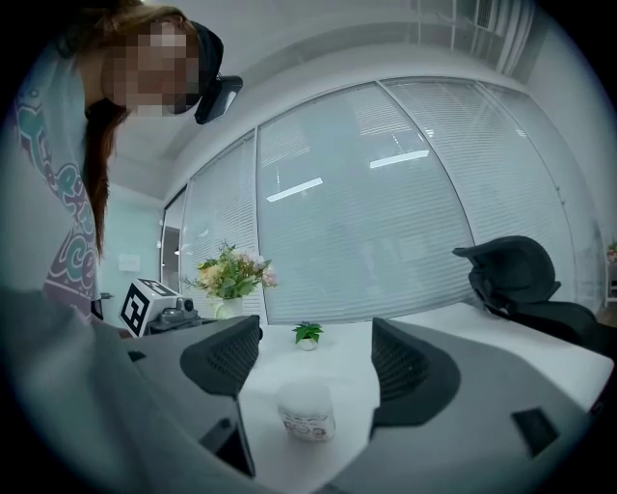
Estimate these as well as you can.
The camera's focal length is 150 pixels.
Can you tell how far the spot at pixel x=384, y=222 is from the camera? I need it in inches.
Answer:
23.8
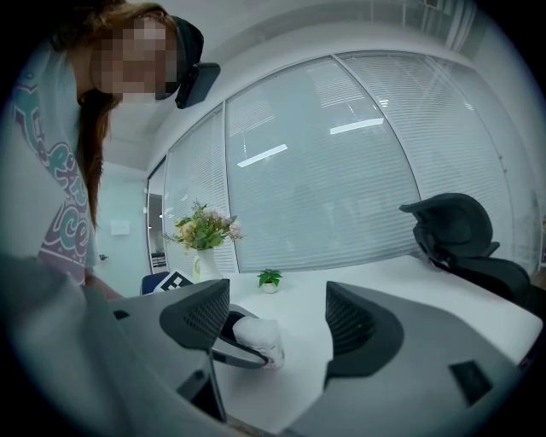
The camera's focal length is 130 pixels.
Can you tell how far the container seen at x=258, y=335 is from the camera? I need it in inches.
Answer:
5.9
